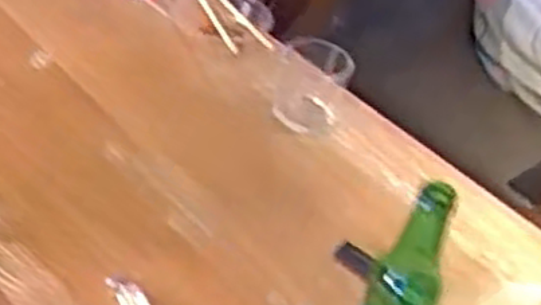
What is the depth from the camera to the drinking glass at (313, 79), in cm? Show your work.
Edge pixels: (311, 37), (311, 134)
Actual span across the view ≈ 10.2 cm
Apparent span = 134 − 37 = 97 px
Focal length ≈ 890 px
Depth = focal length × actual span ÷ apparent span = 890 × 10.2 ÷ 97 = 93.6 cm
